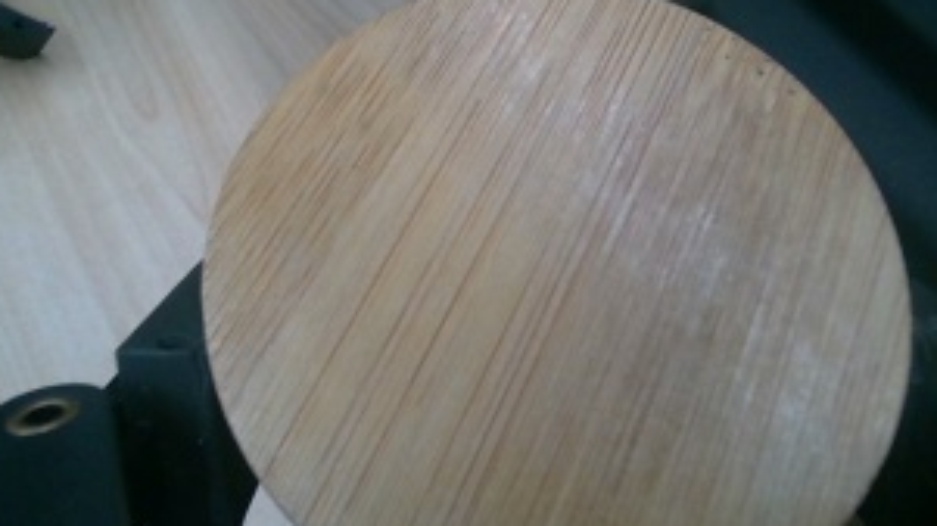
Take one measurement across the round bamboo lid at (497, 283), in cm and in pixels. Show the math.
Physical size: about 6.4 cm
Opposite edges: (203, 283), (907, 283)
Apparent size = 907 - 203 = 704 px
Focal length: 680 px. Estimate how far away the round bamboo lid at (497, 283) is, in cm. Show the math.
Distance = focal length * physical size / apparent size = 680 * 6.4 / 704 = 6.2 cm
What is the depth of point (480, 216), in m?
0.06
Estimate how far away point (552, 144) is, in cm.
6.6
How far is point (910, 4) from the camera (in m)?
0.26
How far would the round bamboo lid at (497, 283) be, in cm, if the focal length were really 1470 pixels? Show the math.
Distance = focal length * physical size / apparent size = 1470 * 6.4 / 704 = 13.4 cm
